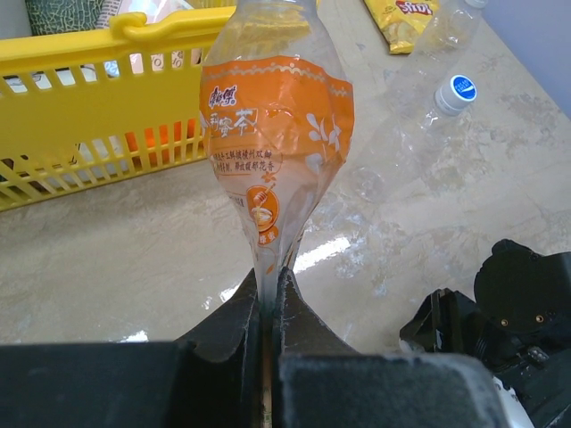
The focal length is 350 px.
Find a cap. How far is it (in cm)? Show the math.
Pixel: (457, 94)
Edges: (444, 83), (467, 106)
Size in pixels = √((467 - 444)² + (106 - 83)²) = 33 px
Physical size ≈ 3.0 cm
Distance from the camera = focal length · physical size / size in pixels = 350 · 3.0 / 33 = 31.8 cm
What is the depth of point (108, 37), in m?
0.220
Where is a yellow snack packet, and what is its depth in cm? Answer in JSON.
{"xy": [401, 20], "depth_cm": 63.2}
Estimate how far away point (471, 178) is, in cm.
55.9
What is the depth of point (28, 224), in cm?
38.7
